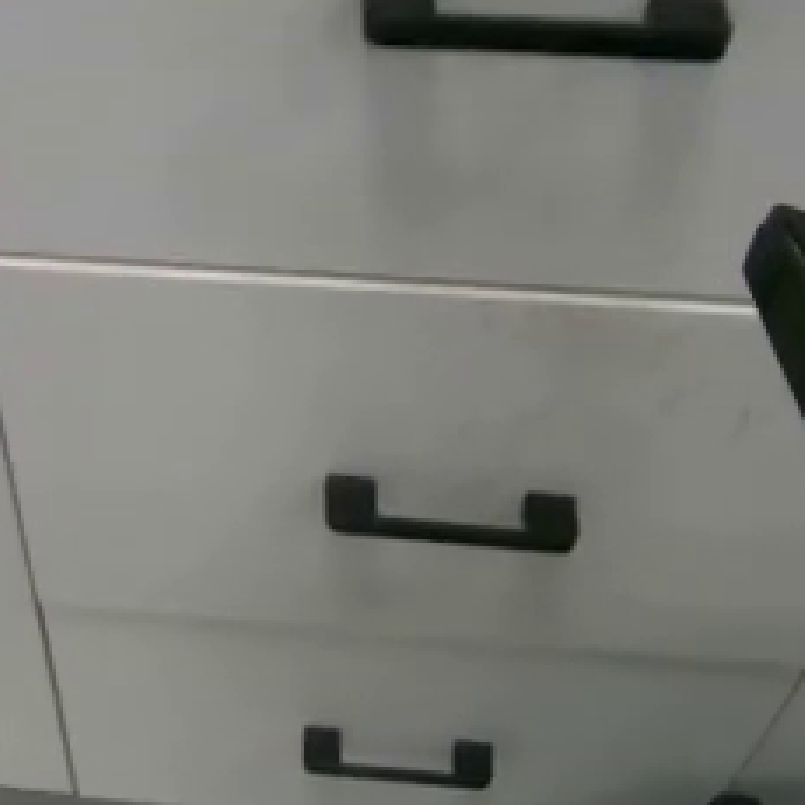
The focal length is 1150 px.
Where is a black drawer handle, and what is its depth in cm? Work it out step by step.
Pixel: (680, 33)
Edge pixels: (361, 11), (728, 28)
Apparent span = sqrt((728 - 361)**2 + (28 - 11)**2) = 367 px
Real span ~ 10.0 cm
Depth = focal length * real span / apparent span = 1150 * 10.0 / 367 = 31.3 cm
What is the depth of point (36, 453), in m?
0.473
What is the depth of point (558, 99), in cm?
34.9
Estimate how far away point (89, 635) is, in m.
0.560
